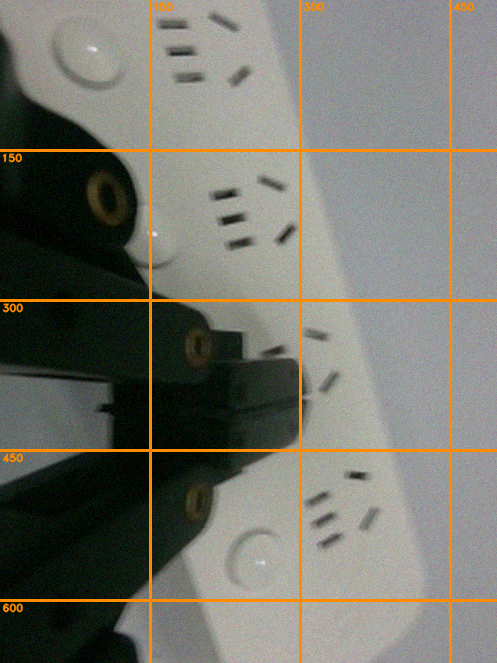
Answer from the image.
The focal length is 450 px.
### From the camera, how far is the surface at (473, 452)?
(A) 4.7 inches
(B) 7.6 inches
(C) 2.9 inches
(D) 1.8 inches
B

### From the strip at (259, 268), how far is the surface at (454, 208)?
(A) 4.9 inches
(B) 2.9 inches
A

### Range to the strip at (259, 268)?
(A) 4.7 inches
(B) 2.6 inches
A

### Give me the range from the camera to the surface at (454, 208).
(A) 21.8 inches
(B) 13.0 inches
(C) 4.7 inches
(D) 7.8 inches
D

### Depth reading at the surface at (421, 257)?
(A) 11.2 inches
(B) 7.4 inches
B

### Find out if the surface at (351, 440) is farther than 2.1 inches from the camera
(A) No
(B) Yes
B

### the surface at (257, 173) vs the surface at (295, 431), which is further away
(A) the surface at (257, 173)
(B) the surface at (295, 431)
A

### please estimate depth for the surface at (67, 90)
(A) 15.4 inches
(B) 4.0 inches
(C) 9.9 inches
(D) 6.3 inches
B

